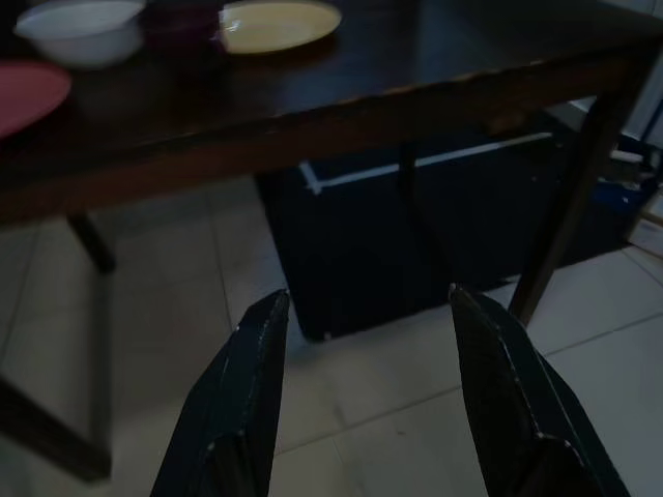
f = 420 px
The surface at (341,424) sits 86.7 centimeters from the camera.
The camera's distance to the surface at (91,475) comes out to 77.5 centimeters.
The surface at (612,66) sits 50.5 centimeters from the camera.
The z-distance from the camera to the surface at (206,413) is 7.0 centimeters.
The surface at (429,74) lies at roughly 45.1 centimeters from the camera.
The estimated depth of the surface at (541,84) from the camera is 49.4 centimeters.
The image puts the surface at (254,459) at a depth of 7.1 centimeters.
